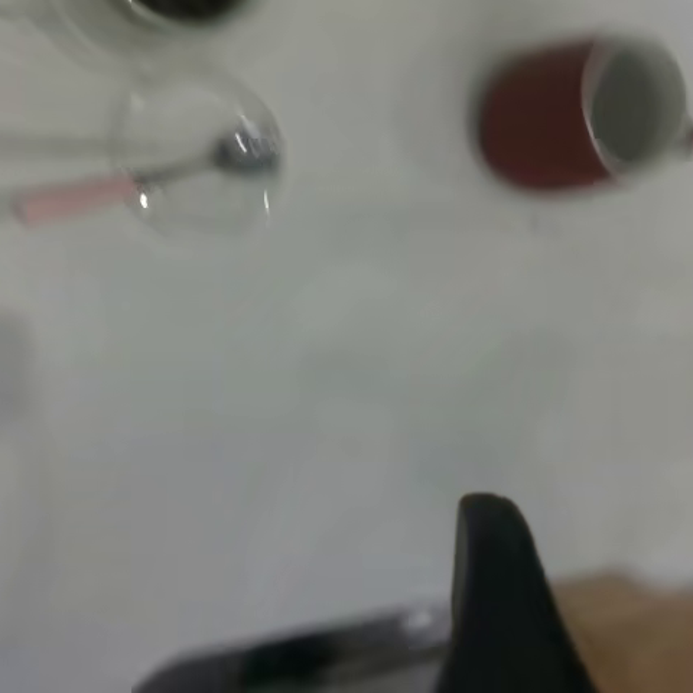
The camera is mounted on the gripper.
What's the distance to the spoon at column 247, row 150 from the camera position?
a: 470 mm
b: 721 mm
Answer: a
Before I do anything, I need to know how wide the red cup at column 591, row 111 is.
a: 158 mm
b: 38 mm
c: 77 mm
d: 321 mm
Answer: c
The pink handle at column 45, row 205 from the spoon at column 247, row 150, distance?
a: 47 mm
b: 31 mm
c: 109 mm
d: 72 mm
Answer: c
